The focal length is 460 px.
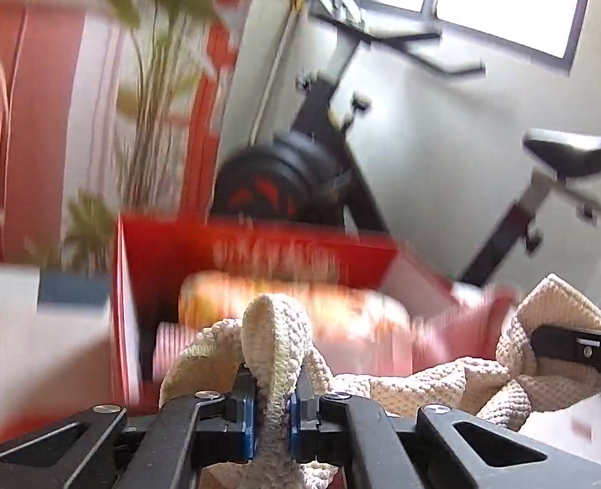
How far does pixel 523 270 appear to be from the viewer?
3.537ft

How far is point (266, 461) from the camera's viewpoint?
4.57 inches

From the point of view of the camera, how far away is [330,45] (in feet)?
4.115

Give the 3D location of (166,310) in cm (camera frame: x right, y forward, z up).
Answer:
(-12.5, 41.1, -6.2)

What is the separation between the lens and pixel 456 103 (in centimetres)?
111.6

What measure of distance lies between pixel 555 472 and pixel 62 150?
2.507 feet

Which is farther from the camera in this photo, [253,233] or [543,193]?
[543,193]

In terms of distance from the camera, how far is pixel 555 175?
79.1 cm

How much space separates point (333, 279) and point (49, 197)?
1.683 feet

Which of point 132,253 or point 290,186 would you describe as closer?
point 132,253

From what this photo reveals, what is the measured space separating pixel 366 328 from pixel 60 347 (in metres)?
0.269

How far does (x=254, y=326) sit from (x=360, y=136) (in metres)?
1.246

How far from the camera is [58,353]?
1.173 ft

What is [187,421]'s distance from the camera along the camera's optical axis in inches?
3.61

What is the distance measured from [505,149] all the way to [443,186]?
0.198m

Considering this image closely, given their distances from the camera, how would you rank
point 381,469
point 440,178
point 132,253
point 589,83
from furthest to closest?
point 440,178 > point 589,83 > point 132,253 > point 381,469

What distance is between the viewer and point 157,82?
2.458 ft

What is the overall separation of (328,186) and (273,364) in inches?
38.19

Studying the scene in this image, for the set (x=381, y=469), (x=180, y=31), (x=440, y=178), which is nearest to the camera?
(x=381, y=469)

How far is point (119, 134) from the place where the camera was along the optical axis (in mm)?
735

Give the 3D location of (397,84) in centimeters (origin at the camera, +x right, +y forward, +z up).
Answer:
(27.6, 121.2, 45.0)

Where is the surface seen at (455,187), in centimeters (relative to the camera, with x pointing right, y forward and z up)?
(40.8, 114.9, 15.1)
